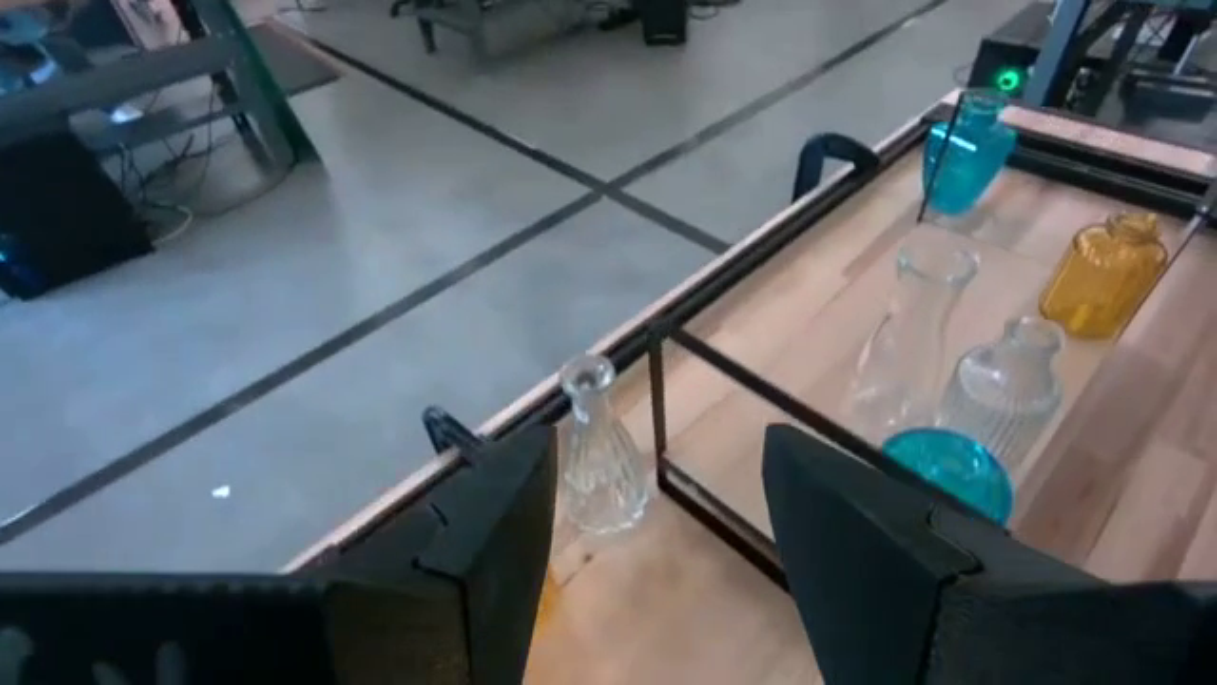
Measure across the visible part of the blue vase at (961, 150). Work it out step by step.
Actual size: about 8.9 cm
Endpoints: (931, 127), (995, 175)
Size in the image = sqrt((995 - 931)^2 + (175 - 127)^2) = 80 px
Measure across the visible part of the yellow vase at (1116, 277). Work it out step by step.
Actual size: about 6.6 cm
Endpoints: (1072, 247), (1144, 296)
Size in the image = sqrt((1144 - 1072)^2 + (296 - 247)^2) = 87 px
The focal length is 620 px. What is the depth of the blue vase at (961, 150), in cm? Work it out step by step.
Distance from the camera = focal length * actual size / size in the image = 620 * 8.9 / 80 = 69.0 cm
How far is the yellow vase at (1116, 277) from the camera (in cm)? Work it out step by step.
Distance from the camera = focal length * actual size / size in the image = 620 * 6.6 / 87 = 47.0 cm
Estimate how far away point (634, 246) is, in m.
2.17
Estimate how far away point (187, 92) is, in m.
2.74
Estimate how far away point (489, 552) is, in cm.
6.5
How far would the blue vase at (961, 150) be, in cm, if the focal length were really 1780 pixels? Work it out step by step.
Distance from the camera = focal length * actual size / size in the image = 1780 * 8.9 / 80 = 198.0 cm
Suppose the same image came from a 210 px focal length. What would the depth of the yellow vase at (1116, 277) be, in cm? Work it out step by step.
Distance from the camera = focal length * actual size / size in the image = 210 * 6.6 / 87 = 15.9 cm
